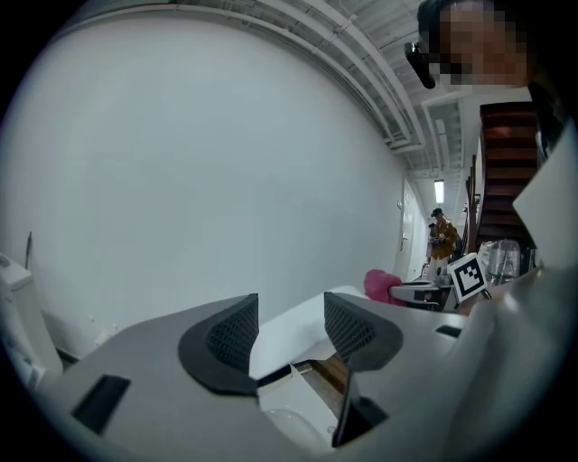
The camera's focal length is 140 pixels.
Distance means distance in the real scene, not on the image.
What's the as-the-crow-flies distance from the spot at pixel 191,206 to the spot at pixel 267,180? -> 367mm.
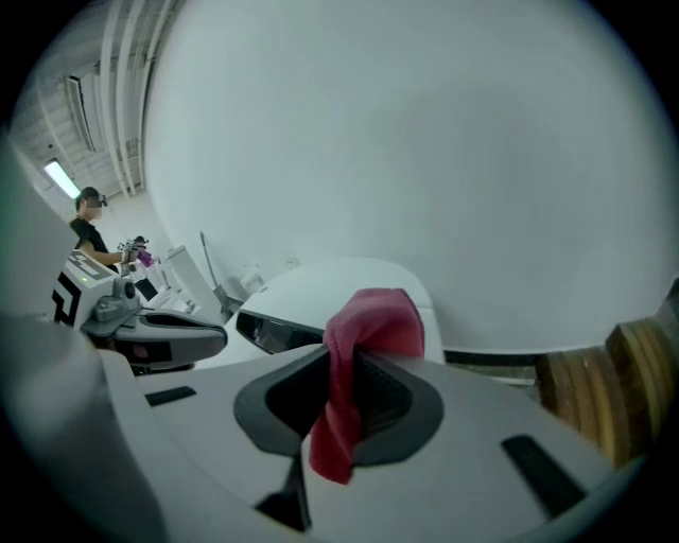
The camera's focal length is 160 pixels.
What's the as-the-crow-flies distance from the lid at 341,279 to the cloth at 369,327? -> 180mm.
